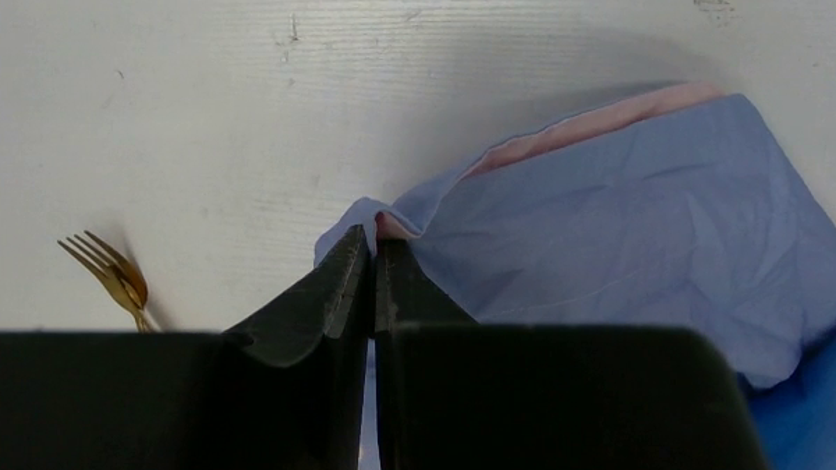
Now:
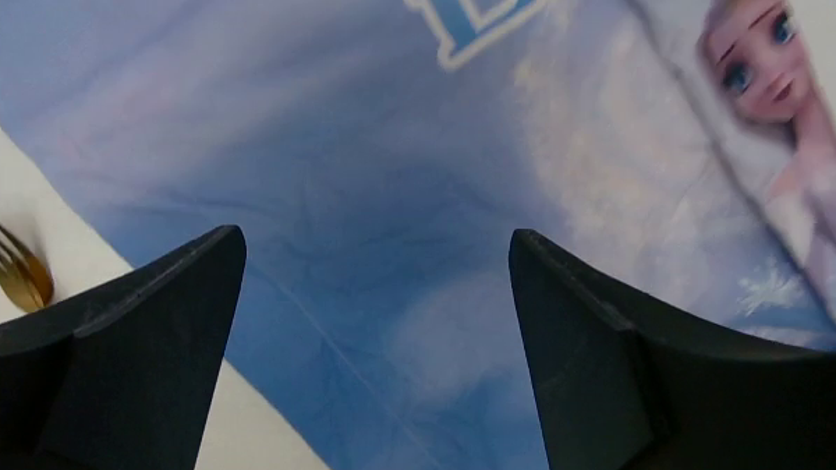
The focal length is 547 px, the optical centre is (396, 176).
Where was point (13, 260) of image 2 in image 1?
[108, 263]
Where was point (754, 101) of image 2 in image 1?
out of view
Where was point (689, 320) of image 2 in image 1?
on the gripper
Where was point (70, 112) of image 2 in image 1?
[134, 126]
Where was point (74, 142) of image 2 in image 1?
[141, 153]
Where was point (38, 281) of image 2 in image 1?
[129, 281]
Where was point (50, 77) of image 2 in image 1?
[115, 97]
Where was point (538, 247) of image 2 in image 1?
on the gripper
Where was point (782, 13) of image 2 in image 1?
out of view
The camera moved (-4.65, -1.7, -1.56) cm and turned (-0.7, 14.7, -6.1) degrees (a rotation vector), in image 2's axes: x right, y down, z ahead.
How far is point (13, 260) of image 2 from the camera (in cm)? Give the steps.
Same point in image 1: (108, 263)
Lens distortion: small
Without the rotation = (108, 263) rotated by (0.7, -14.7, 6.1) degrees = (-113, 227)
Shift in x = -113 - 13 = -126 px
Pixels from centre = -113 - 396 = -509 px
Depth = (focal length * move right - pixels from centre * move ahead) / shift = (547 * (-4.65) - (-509) * (-1.56)) / (-126) = (-2543.55 - 794.04) / (-126) = -3337.59 / (-126) = 26.5 cm
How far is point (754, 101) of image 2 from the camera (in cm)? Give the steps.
Same point in image 1: out of view, so can't triangulate
Depth: about 29.0 cm
